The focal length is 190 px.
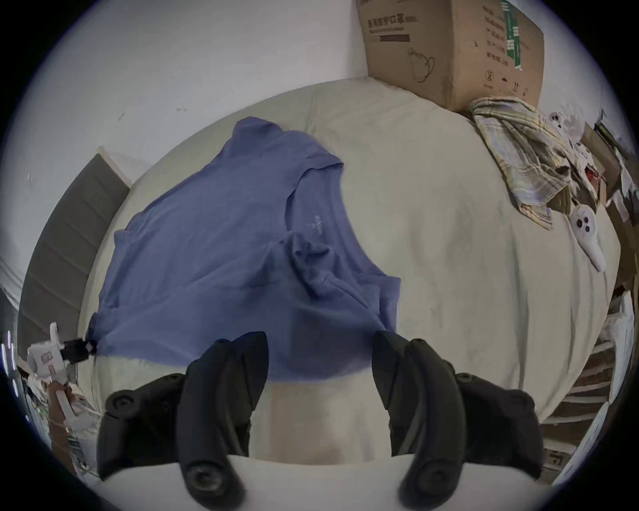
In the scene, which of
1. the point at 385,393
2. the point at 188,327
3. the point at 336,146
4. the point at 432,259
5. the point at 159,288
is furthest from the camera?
the point at 336,146

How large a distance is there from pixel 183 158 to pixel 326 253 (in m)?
0.680

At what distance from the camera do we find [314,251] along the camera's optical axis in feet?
0.606

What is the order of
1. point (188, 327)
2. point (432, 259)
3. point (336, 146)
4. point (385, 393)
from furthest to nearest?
point (336, 146), point (188, 327), point (432, 259), point (385, 393)

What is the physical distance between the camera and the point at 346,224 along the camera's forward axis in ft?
0.649

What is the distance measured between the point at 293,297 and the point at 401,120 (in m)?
0.394

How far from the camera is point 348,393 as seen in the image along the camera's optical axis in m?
0.117

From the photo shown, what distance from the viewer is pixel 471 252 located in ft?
0.492

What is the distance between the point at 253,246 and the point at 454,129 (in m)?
0.434

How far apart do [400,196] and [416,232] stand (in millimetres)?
52

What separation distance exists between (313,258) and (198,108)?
39.93 inches

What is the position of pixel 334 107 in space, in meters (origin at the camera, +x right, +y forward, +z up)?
(0.039, 0.389, 0.381)

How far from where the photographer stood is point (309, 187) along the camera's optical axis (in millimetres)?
233

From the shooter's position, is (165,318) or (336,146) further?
(336,146)

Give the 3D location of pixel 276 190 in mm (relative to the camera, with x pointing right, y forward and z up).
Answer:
(-58, 241, 88)

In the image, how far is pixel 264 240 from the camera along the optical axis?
0.206 m

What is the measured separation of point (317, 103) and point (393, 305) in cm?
57.4

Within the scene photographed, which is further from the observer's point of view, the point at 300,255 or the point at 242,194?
the point at 242,194

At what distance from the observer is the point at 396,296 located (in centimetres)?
14.9

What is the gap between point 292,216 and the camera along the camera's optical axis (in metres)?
0.215

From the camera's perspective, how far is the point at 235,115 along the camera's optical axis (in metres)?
0.619

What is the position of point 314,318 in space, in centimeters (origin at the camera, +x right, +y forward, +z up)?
(-0.4, 15.4, -5.3)

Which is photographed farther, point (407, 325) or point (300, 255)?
point (300, 255)
